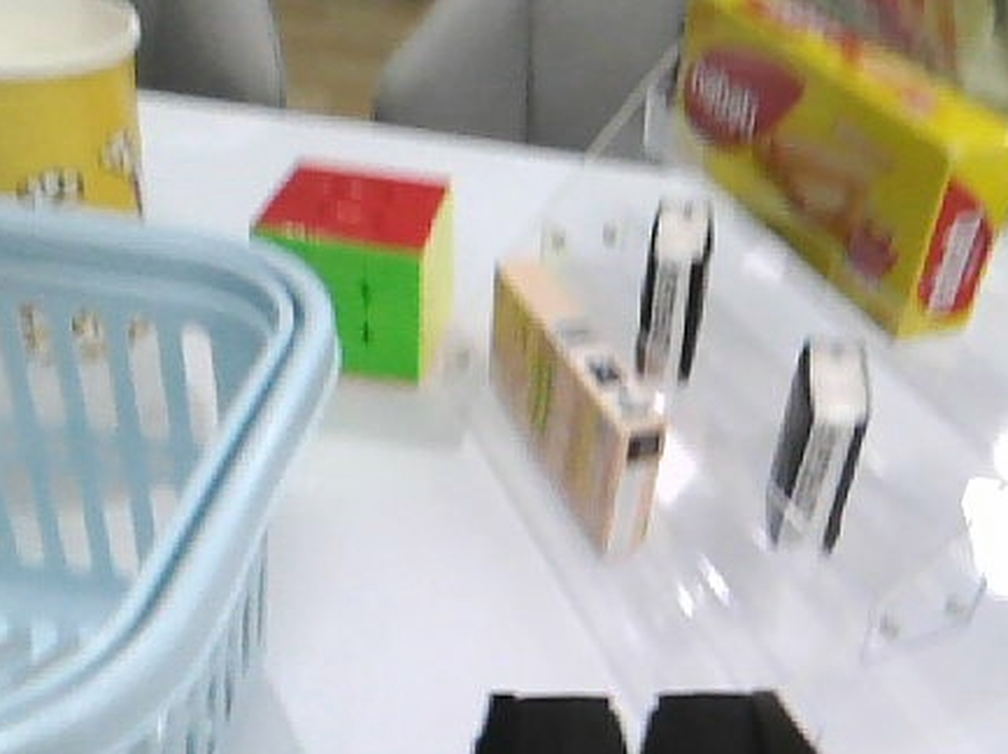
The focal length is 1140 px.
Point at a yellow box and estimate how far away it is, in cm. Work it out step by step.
Pixel: (850, 150)
Edges: (783, 235), (890, 52)
Apparent span = √((890 − 783)² + (235 − 52)²) = 212 px
Actual span ≈ 8.5 cm
Depth = focal length × actual span / apparent span = 1140 × 8.5 / 212 = 45.7 cm
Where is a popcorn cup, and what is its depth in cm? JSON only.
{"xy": [8, 68], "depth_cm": 50.1}
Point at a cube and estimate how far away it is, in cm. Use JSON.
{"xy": [366, 229], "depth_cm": 58.8}
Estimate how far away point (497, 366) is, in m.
0.625
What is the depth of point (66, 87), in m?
0.518
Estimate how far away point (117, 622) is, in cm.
25.8
